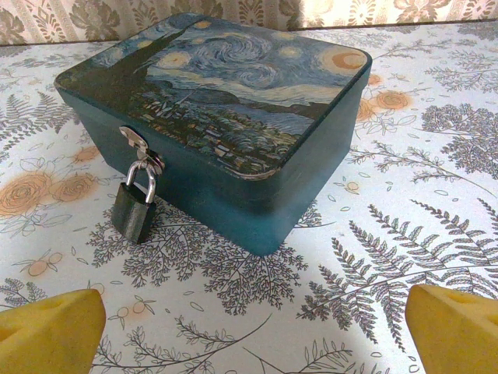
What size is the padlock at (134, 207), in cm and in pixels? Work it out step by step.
Real size ~ 5.2 cm
Endpoints: (125, 237), (149, 161)
Size in pixels = sqrt((149 - 125)**2 + (237 - 161)**2) = 80 px
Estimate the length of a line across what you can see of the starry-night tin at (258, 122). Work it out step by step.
Real size ~ 18.2 cm
Endpoints: (127, 40), (334, 169)
Size in pixels = sqrt((334 - 127)**2 + (169 - 40)**2) = 244 px
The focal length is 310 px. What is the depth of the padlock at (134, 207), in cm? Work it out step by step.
Depth = focal length * real size / size in pixels = 310 * 5.2 / 80 = 20.1 cm
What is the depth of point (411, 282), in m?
0.17
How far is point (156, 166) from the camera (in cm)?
18.1
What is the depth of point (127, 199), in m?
0.19
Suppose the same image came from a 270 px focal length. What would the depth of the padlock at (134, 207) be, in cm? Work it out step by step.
Depth = focal length * real size / size in pixels = 270 * 5.2 / 80 = 17.6 cm
